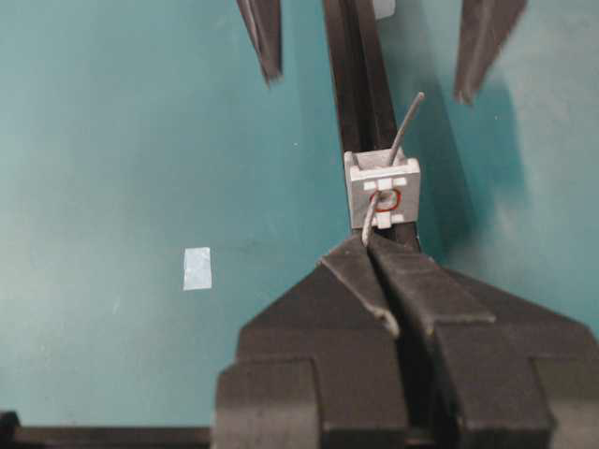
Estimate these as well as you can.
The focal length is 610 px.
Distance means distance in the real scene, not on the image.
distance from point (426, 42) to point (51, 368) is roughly 21.2 cm
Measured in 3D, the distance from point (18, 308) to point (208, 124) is 10.9 cm.
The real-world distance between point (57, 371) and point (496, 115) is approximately 20.0 cm.
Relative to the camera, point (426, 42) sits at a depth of 28.2 cm.
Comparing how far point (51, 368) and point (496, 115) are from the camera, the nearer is point (51, 368).
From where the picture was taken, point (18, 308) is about 23.4 cm away.
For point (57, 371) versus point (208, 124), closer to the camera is point (57, 371).
